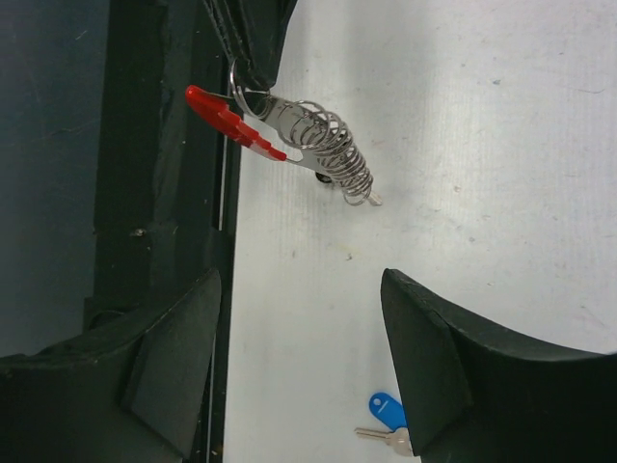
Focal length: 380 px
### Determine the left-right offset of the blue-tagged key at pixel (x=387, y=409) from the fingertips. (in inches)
right: 2.8 in

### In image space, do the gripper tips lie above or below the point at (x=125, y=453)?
above

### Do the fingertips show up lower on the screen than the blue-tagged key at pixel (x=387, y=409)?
no

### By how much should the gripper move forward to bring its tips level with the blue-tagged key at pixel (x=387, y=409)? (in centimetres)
approximately 0.8 cm

